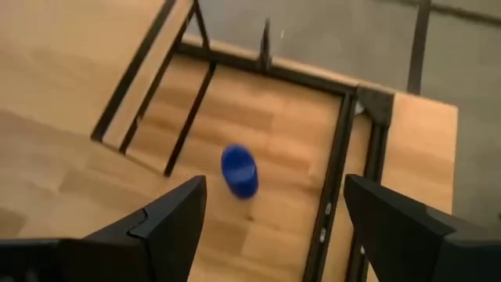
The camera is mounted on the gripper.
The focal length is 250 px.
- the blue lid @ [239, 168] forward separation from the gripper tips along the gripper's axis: 188 mm
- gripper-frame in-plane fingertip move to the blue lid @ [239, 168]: left 31 mm, then down 86 mm
